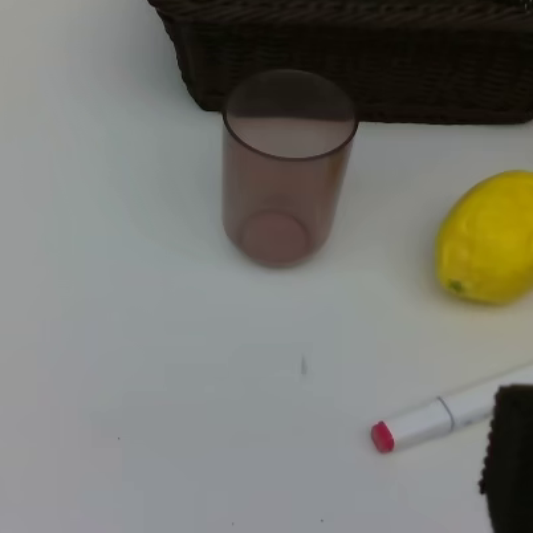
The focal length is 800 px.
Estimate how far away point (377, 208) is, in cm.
48.8
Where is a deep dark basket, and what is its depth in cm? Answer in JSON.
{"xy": [379, 44], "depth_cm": 46.9}
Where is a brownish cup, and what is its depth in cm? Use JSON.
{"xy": [287, 169], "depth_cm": 38.2}
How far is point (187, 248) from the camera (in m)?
0.464
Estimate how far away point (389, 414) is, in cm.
39.8
